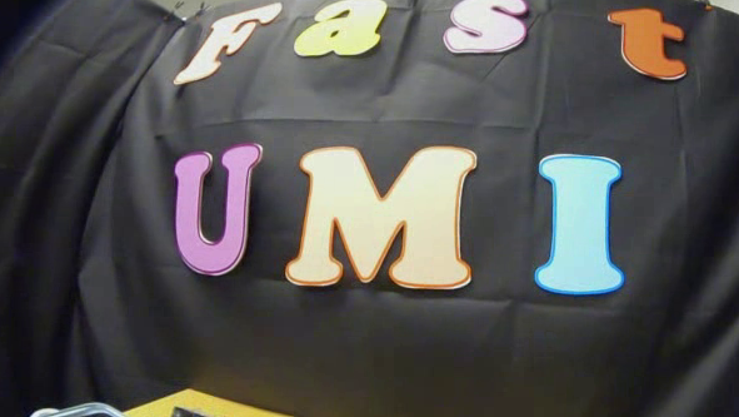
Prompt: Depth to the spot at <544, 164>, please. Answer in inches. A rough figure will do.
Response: approximately 29in

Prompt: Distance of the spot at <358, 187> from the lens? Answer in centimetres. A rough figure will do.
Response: approximately 83cm

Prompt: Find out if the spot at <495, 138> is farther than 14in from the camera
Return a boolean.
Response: true

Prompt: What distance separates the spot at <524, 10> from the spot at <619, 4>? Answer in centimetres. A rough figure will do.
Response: approximately 27cm

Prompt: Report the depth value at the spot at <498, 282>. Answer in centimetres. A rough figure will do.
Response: approximately 70cm

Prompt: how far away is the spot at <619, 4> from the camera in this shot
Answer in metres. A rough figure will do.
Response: approximately 0.81m

